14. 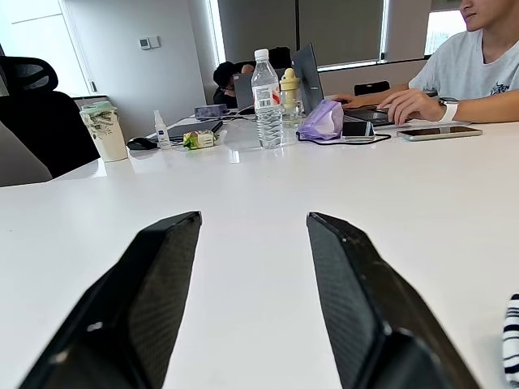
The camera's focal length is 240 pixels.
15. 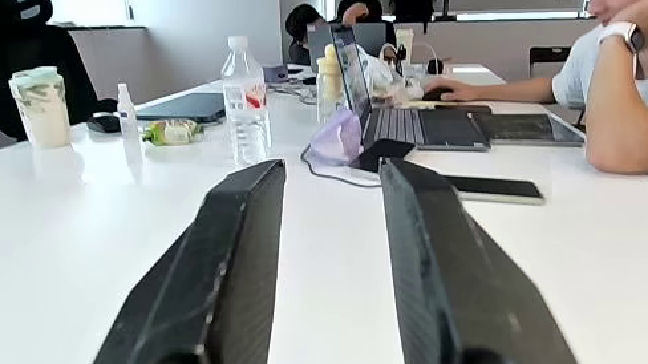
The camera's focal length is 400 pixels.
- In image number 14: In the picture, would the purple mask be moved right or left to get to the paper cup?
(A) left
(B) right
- A
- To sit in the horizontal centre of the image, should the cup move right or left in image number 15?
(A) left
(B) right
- B
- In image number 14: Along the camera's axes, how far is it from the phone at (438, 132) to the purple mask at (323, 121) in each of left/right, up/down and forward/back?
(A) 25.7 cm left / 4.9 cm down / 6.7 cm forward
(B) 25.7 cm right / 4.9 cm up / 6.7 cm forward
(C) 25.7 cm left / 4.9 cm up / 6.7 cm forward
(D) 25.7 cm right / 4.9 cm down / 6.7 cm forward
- C
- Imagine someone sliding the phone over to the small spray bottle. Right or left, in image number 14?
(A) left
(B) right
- A
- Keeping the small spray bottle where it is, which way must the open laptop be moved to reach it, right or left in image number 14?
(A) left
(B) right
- A
